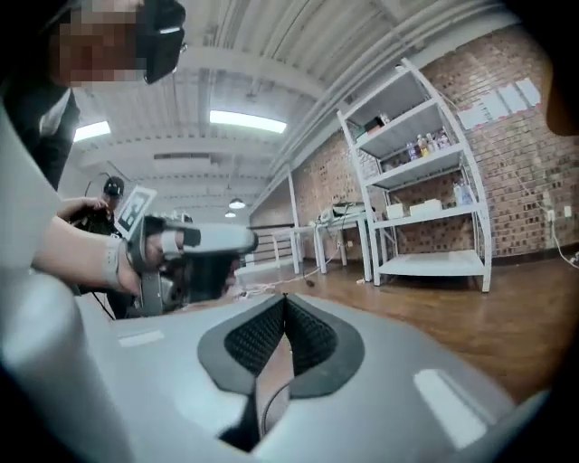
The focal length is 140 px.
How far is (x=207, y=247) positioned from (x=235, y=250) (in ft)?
0.09

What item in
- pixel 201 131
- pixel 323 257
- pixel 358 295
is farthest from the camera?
pixel 201 131

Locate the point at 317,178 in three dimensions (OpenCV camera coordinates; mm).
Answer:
(550, -1030, 2616)

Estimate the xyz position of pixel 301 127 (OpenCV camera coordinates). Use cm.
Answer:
(23.5, -197.9, 229.4)

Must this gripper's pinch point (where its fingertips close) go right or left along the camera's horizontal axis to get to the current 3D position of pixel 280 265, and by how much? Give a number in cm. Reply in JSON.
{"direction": "left", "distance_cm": 21.0}

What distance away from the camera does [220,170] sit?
365.8cm

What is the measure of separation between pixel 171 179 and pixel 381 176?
5.08 m

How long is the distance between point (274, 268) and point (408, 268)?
97.67 inches

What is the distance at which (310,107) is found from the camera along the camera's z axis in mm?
1981

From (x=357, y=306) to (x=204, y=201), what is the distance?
569.2 cm

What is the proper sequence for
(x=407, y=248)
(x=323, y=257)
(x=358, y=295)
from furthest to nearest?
(x=323, y=257), (x=407, y=248), (x=358, y=295)

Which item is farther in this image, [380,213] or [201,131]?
[201,131]

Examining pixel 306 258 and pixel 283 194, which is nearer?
pixel 306 258

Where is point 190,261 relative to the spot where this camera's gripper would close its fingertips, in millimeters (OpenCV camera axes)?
(-109, -16, 32)

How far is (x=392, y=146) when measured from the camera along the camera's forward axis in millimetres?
1160

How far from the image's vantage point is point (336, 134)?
2.01 metres

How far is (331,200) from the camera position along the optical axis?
7.709ft

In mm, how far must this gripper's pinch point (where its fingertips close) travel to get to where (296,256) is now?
2141

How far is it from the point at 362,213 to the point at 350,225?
0.23 m

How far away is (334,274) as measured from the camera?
5.748 feet

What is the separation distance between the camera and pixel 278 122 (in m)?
1.74

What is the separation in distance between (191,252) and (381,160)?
206.2 cm

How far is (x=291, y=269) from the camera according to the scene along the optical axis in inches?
100.36

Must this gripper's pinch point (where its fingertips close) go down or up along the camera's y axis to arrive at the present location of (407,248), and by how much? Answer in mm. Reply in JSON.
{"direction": "down", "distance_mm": 158}

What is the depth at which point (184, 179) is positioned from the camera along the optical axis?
3.50 m

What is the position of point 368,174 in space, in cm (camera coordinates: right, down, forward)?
(110.5, -78.4, 168.7)

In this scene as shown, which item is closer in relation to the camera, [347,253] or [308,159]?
[347,253]
